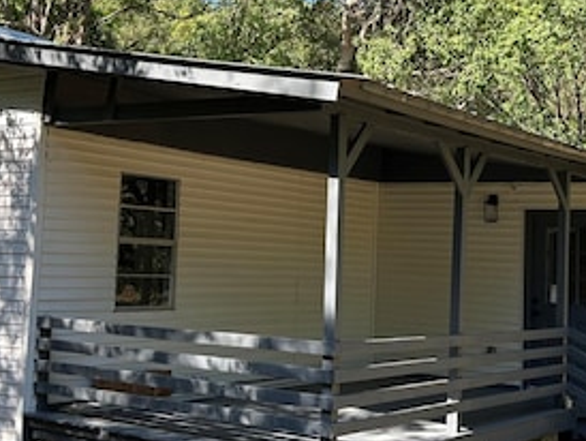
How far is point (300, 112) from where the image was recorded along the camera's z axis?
250 inches

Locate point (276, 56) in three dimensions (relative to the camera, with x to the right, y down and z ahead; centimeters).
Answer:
(-39, -414, 2461)

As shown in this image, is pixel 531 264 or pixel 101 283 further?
pixel 531 264

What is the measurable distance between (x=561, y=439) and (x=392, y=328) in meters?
2.84

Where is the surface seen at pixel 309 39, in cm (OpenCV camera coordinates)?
(44, -480, 2579)

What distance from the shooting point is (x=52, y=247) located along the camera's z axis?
309 inches

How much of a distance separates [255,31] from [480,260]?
14.2m

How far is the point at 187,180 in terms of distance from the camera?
9061 mm

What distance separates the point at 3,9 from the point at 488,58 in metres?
9.96

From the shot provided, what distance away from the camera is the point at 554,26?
17.5 metres

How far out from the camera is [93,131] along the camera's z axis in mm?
8070

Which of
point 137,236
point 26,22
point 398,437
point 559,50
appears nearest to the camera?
point 398,437

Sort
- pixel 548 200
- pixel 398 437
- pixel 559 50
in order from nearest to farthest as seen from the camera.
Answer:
1. pixel 398 437
2. pixel 548 200
3. pixel 559 50

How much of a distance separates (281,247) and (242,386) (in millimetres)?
3892

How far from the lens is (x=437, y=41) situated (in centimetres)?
2005

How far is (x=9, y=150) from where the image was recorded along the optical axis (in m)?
7.96

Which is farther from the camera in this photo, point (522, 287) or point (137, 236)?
point (522, 287)

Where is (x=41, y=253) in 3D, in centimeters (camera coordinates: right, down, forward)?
(-195, 25, 775)

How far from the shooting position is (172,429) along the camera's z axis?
23.5 feet

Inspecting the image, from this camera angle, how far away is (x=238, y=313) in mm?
9755

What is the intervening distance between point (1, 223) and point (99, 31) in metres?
17.2

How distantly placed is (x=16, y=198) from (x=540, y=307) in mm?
5558

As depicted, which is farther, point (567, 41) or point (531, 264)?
point (567, 41)
